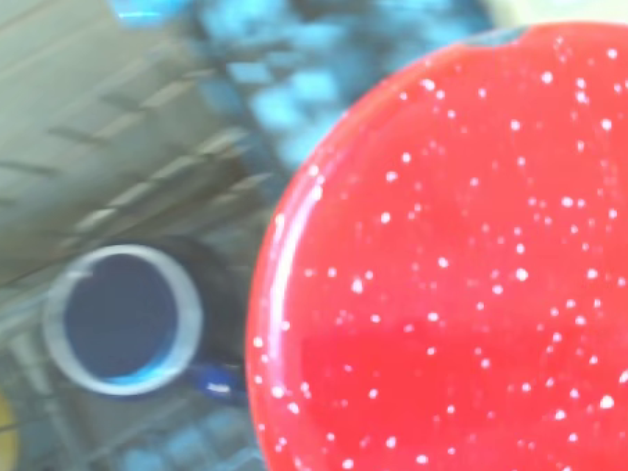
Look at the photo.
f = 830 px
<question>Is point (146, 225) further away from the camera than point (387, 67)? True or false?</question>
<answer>true</answer>
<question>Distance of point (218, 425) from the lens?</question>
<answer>0.571 meters</answer>
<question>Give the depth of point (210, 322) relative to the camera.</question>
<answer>0.486 meters</answer>
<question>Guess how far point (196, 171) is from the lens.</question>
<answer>0.604 meters</answer>
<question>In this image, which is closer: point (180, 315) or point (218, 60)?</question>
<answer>point (218, 60)</answer>
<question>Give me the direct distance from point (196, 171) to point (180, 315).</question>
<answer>0.157 meters</answer>
